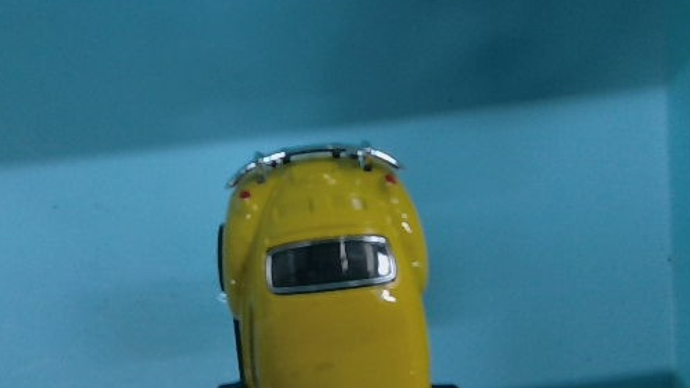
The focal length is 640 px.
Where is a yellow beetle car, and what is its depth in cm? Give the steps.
Location: (320, 245)
Edge pixels: (238, 342), (426, 330)
Size in the image = sqrt((426 - 238)**2 + (342 - 330)**2) = 188 px
Actual size ~ 4.2 cm
Depth = focal length * actual size / size in the image = 640 * 4.2 / 188 = 14.3 cm
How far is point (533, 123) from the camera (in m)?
0.21
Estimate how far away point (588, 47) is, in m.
0.21
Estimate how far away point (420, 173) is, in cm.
21.2
